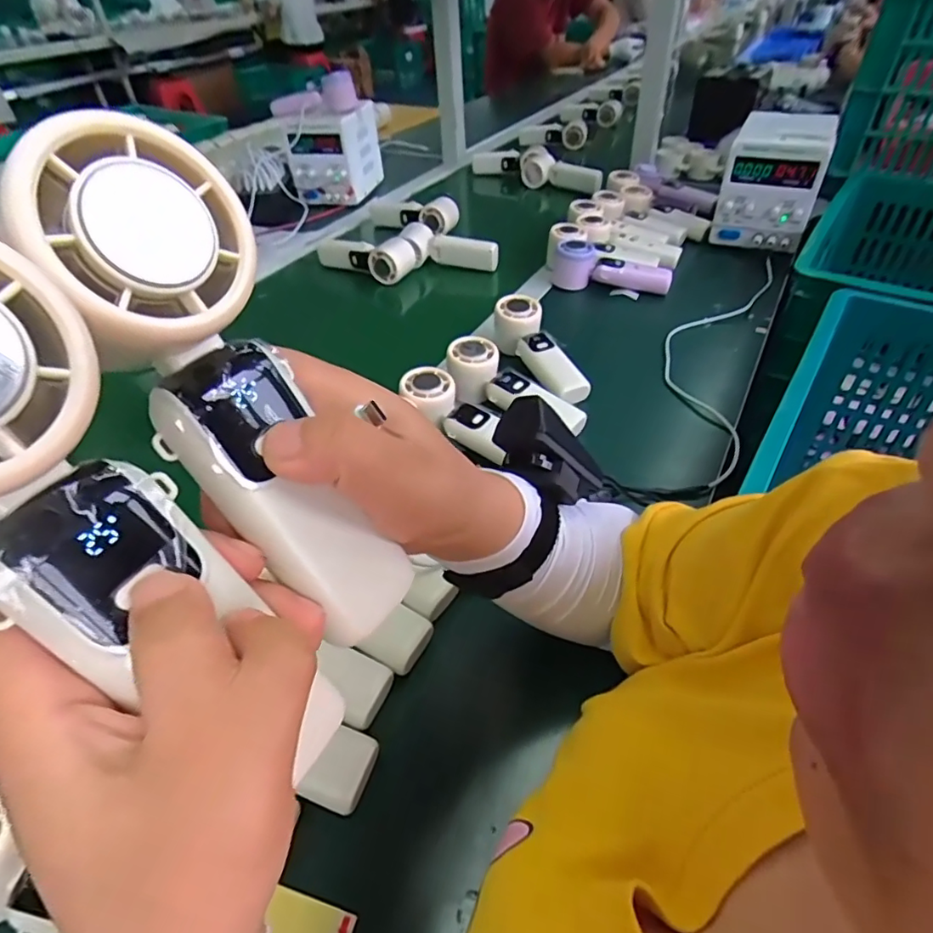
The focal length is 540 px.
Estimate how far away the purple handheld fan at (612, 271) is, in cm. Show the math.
Edges: (552, 265), (672, 271)
Physical size: about 17.5 cm
Size in pixels = sqrt((672 - 552)^2 + (271 - 265)^2) = 120 px
Depth = focal length * physical size / size in pixels = 540 * 17.5 / 120 = 78.8 cm
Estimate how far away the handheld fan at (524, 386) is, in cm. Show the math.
Edges: (485, 388), (586, 422)
Physical size: about 11.6 cm
Size in pixels = sqrt((586 - 485)^2 + (422 - 388)^2) = 107 px
Depth = focal length * physical size / size in pixels = 540 * 11.6 / 107 = 58.5 cm
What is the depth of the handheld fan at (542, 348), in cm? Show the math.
Edges: (504, 295), (572, 404)
Physical size: about 14.9 cm
Size in pixels = sqrt((572 - 504)^2 + (404 - 295)^2) = 128 px
Depth = focal length * physical size / size in pixels = 540 * 14.9 / 128 = 62.9 cm
